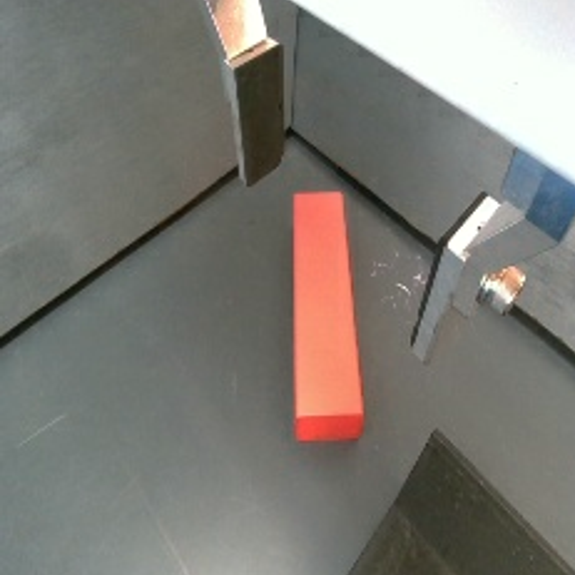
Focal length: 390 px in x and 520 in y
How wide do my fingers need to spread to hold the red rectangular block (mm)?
40
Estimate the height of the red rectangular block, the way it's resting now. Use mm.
26
